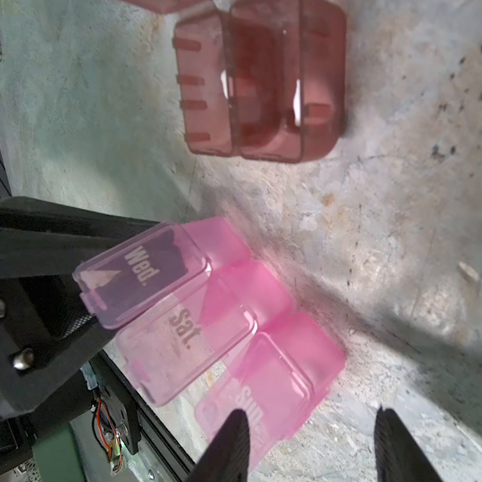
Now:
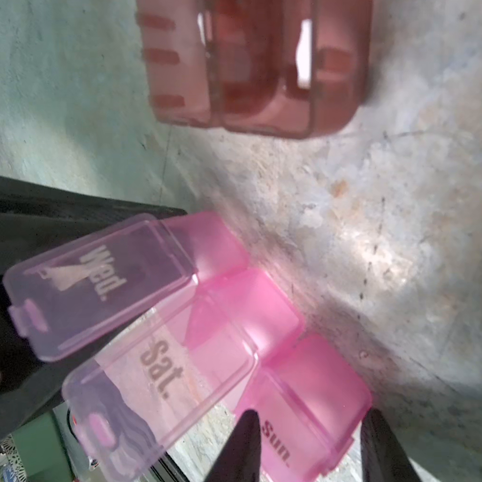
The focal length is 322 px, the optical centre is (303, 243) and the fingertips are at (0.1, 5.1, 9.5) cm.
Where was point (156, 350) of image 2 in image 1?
[181, 315]
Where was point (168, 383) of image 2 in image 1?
[190, 338]
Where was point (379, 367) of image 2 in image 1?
[364, 340]
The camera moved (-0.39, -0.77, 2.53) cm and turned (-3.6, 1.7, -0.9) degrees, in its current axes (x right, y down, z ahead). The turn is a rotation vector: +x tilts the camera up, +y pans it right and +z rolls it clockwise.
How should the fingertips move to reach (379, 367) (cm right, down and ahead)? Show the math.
Same point in image 1: (364, 340)
Lens distortion: small
With the camera's turn undone = (364, 340) rotated by (3.6, -1.7, 0.9) degrees = (352, 319)
Shift in y = 319 - 367 = -48 px
Pixels from centre = 319 - 243 = 76 px
Depth = (focal length · move down - pixels from centre · move ahead) / shift = (322 · (-0.77) - 76 · 2.53) / (-48) = (-247.94 - 192.28) / (-48) = -440.22 / (-48) = 9.2 cm
Right of the camera ≈ 2.2 cm
Down from the camera ≈ 3.3 cm
From the fingertips = (right, down, depth) - fingertips = (2.2, 3.3, 9.2) - (0.1, 5.1, 9.5) = (2.1, -1.8, -0.3) cm
Between the fingers? maybe
